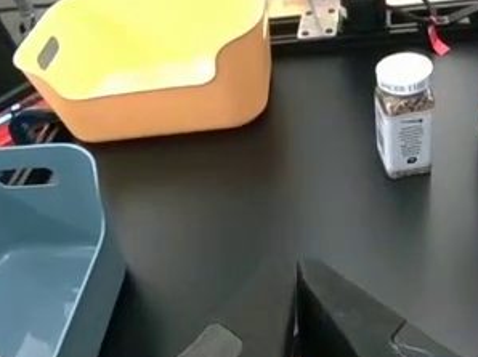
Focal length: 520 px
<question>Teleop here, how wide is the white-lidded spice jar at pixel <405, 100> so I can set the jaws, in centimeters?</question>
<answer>About 4.6 centimeters</answer>
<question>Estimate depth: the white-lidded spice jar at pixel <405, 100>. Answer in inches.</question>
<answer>About 16.7 inches</answer>
